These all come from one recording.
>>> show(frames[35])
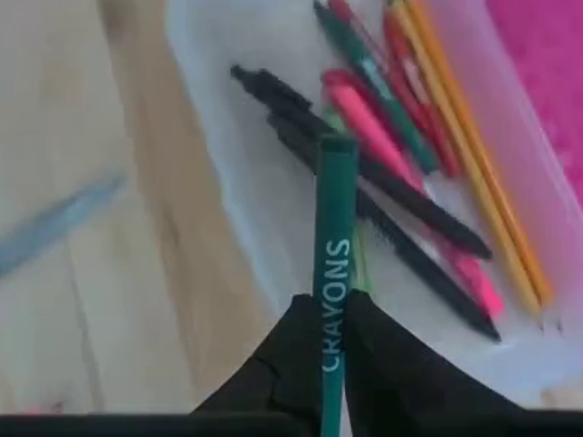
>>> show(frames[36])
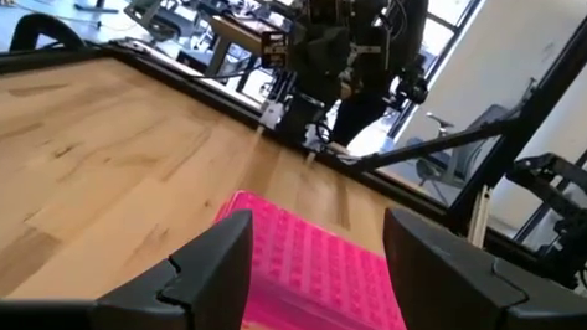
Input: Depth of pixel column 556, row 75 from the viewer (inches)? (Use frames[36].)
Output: 27.1 inches
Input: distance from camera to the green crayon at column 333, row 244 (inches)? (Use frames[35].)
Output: 3.8 inches
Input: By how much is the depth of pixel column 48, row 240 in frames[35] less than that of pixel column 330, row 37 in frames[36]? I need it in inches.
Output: 11.8 inches
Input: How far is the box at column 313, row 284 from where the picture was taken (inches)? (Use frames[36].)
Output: 11.8 inches
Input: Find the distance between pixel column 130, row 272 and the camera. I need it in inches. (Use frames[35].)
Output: 9.2 inches
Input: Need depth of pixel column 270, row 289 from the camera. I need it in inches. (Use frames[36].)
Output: 11.1 inches
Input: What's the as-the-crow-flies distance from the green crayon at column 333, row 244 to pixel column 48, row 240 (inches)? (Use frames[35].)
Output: 7.5 inches
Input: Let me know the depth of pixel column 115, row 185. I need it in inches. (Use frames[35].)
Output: 9.5 inches
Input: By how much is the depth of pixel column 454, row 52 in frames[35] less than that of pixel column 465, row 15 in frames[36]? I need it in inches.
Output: 148.2 inches
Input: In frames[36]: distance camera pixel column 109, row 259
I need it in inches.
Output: 12.3 inches
